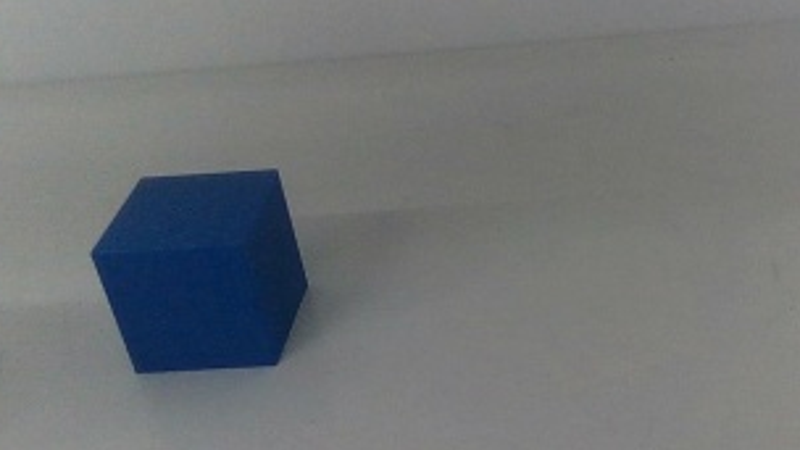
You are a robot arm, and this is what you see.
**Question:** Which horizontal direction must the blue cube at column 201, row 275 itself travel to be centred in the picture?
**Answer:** right

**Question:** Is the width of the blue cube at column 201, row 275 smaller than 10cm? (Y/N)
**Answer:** Y

